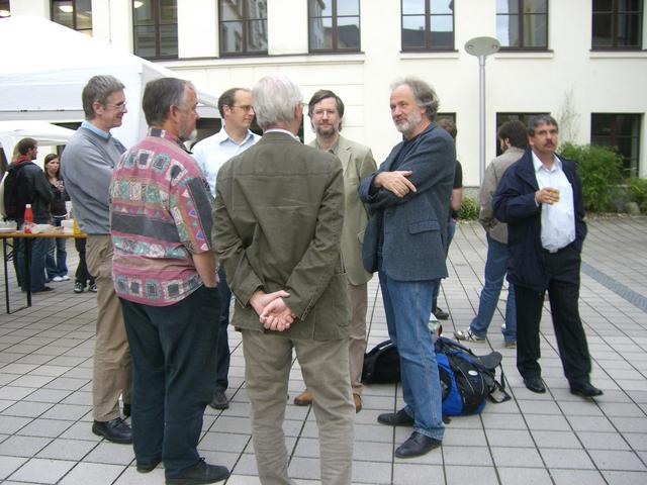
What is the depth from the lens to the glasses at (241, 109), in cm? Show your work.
Edges: (231, 107), (254, 111)
Physical size parallel to the image plane ≈ 13.4 cm
Size in the image = sqrt((254 - 231)^2 + (111 - 107)^2) = 23 px
Focal length ≈ 710 px
Distance from the camera = focal length * physical size / size in the image = 710 * 13.4 / 23 = 413.7 cm
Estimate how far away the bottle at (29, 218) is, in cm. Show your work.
Edges: (29, 204), (27, 232)
Physical size parallel to the image plane ≈ 27.0 cm
Size in the image = sqrt((29 - 27)^2 + (232 - 204)^2) = 28 px
Distance from the camera = focal length * physical size / size in the image = 710 * 27.0 / 28 = 684.6 cm
